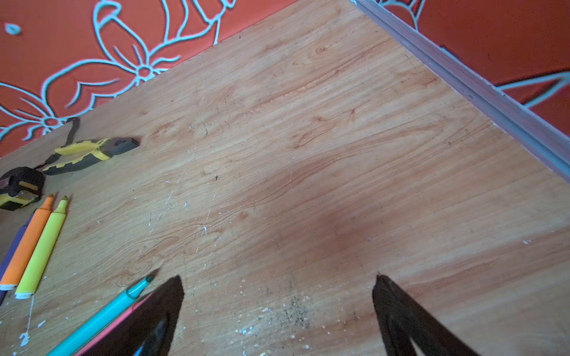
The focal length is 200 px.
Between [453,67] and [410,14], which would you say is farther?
[410,14]

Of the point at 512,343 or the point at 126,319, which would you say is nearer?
the point at 126,319

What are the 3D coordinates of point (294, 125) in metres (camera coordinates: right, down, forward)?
(0.021, -0.055, 0.253)

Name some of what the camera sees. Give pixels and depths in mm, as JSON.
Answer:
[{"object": "green pen", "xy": [101, 317], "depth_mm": 199}]

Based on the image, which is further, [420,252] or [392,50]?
[392,50]

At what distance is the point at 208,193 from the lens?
24.3cm

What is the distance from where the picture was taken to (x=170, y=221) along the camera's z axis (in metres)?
0.240

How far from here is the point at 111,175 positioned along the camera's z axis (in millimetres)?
305

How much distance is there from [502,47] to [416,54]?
91 mm

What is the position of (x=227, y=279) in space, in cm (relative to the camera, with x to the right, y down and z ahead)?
(-5.0, 9.8, 19.4)

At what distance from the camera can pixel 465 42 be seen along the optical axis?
0.881 ft

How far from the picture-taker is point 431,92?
0.730 ft

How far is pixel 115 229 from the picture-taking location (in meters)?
0.258

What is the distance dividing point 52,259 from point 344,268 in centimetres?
36.9

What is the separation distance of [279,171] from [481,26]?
0.300 metres

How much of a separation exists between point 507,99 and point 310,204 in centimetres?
27.4

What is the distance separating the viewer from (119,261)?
0.235 metres

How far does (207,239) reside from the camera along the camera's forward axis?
21.7 cm
